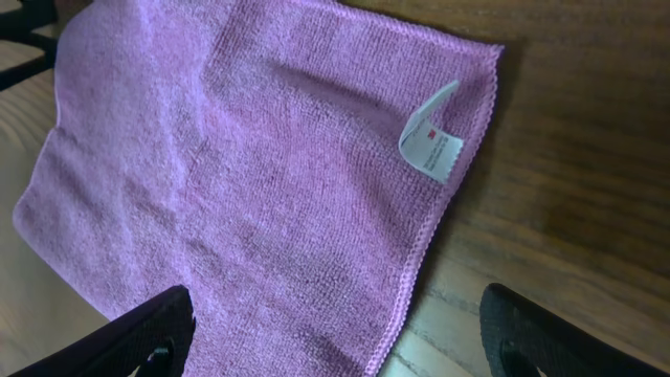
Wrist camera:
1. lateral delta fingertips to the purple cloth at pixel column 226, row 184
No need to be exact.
6 centimeters to the left, roughly.
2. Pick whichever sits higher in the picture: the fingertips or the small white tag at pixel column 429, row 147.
The small white tag at pixel column 429, row 147 is higher in the picture.
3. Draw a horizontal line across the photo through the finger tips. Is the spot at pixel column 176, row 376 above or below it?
The spot at pixel column 176, row 376 appears below the finger tips in the photo.
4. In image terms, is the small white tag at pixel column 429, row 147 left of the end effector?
no
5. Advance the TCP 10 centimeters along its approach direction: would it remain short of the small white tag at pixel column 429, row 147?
no
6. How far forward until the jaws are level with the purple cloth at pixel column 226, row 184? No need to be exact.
The purple cloth at pixel column 226, row 184: 10 centimeters.
